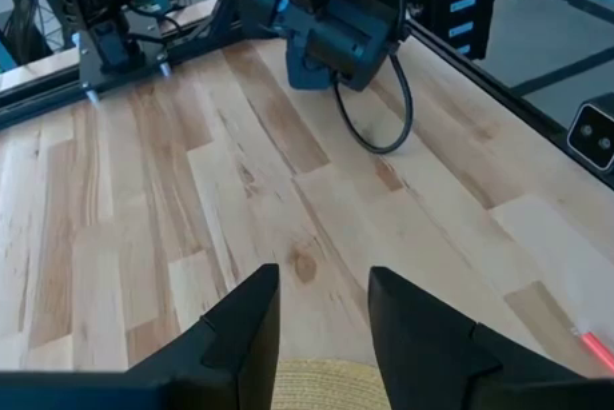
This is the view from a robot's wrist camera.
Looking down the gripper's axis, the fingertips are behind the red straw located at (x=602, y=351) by 133 mm.
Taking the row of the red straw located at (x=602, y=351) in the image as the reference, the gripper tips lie above it.
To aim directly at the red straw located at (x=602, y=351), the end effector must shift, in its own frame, down.
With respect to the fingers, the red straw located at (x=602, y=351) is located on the right.
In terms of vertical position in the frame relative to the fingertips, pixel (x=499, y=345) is further down.
